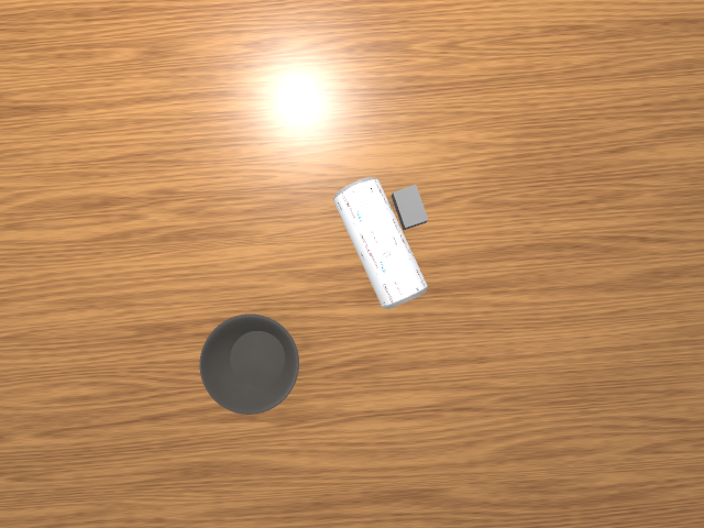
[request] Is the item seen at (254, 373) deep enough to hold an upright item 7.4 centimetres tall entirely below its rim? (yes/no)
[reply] No
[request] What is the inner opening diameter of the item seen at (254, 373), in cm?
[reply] 9.7
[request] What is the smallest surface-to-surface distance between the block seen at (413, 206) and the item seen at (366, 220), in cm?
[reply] 0.6
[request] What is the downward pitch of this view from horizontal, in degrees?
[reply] 86
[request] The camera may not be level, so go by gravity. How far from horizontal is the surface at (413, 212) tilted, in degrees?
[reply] 0
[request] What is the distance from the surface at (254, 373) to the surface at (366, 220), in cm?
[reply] 20.8
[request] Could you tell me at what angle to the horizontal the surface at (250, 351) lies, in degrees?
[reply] 0
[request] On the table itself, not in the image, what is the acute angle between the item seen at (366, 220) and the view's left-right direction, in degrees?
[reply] 66
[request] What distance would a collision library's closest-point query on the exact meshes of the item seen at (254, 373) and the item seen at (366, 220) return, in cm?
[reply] 9.8
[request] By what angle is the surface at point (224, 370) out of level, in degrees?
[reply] 56
